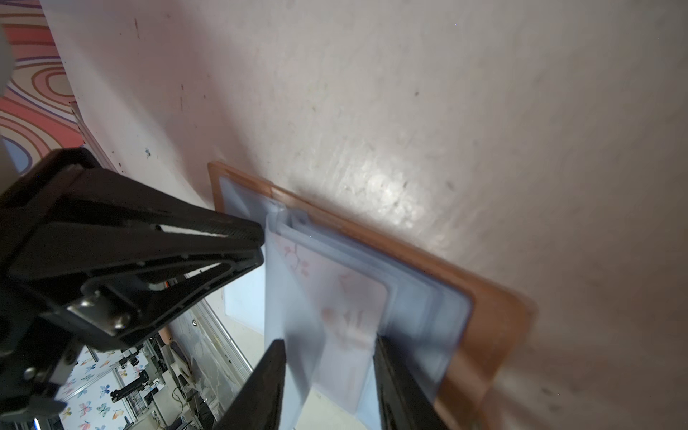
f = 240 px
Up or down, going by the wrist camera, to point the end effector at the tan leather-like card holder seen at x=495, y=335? up
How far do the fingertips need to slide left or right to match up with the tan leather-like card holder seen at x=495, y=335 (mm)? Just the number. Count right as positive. 48
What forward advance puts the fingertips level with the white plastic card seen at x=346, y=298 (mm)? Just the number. 14
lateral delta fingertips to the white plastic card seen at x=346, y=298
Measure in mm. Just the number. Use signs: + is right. 5
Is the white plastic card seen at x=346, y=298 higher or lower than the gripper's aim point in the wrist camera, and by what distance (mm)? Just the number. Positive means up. 13
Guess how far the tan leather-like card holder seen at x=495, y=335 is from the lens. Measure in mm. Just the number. 71
